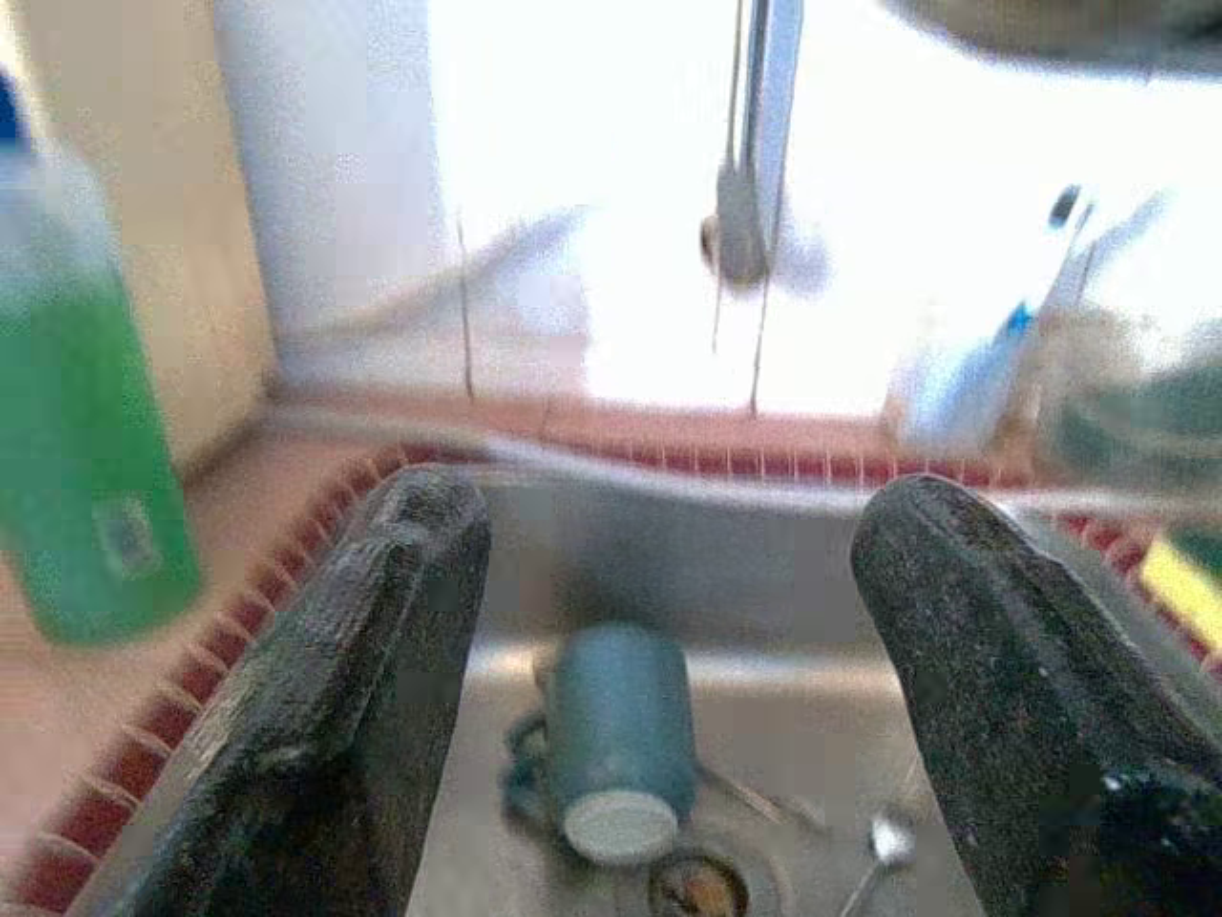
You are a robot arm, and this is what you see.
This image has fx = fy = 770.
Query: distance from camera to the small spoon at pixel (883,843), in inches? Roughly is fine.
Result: 16 inches.
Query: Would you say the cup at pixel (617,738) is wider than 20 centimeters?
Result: No
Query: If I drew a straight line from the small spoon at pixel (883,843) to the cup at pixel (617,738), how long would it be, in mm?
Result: Best guess: 157 millimeters.
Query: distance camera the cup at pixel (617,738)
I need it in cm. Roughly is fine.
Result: Its depth is about 37 centimeters.
